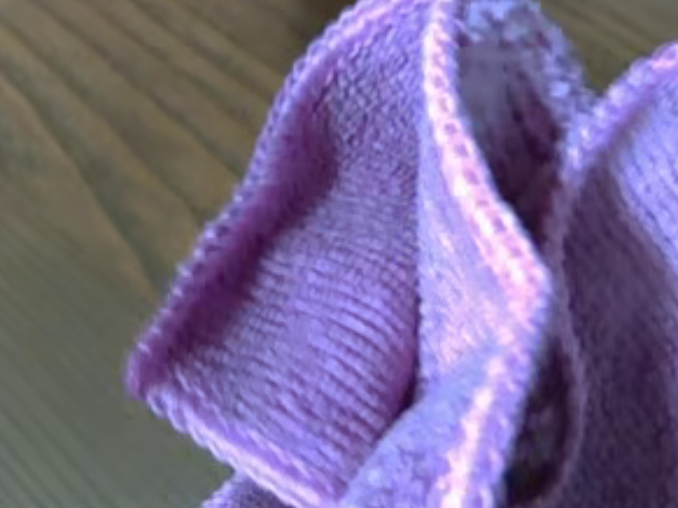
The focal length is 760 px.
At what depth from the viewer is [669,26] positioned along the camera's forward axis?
0.646 feet

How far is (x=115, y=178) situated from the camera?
214 millimetres

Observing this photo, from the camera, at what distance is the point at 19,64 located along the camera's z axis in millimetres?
240

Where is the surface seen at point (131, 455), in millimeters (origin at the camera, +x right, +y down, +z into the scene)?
(-49, 48, 179)

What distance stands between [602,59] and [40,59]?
16.4cm

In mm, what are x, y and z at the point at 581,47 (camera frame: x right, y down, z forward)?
(64, -54, 200)

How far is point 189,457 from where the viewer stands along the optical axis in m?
0.175

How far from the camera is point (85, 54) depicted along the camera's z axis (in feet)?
0.776

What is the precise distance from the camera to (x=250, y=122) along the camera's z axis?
0.212m

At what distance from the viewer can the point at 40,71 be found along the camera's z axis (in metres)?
0.238

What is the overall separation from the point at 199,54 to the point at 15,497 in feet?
0.426

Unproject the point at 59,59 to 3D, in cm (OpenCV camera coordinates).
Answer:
(-8.4, -5.8, 23.8)

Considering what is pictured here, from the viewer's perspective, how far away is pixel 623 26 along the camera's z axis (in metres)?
0.200

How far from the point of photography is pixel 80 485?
17.8 centimetres

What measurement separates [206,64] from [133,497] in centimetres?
12.2
